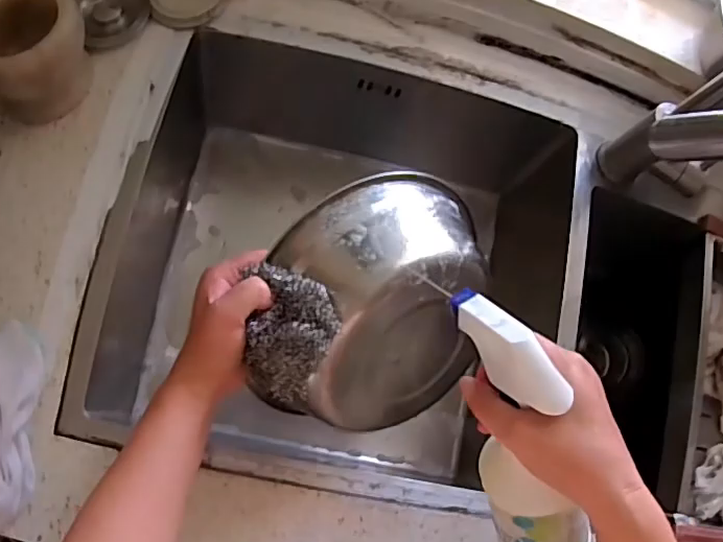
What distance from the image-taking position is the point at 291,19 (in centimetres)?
62.1

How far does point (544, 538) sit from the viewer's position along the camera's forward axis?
392mm

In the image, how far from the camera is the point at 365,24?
635 mm

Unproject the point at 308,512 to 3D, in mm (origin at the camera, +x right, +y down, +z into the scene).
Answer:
(-44, 200, 507)

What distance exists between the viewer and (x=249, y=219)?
79.9 cm

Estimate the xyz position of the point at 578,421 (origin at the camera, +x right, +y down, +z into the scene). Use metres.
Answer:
(0.118, 0.079, 0.326)

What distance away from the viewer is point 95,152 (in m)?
0.555

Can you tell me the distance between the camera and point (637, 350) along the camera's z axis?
82.7cm

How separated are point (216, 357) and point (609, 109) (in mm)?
511

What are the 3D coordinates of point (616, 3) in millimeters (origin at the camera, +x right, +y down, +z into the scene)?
(275, -307, 628)

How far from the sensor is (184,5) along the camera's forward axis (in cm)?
57.4

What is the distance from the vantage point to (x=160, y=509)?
1.287ft

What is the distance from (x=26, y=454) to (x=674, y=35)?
2.553 ft

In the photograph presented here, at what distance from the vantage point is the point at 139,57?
58.3 centimetres
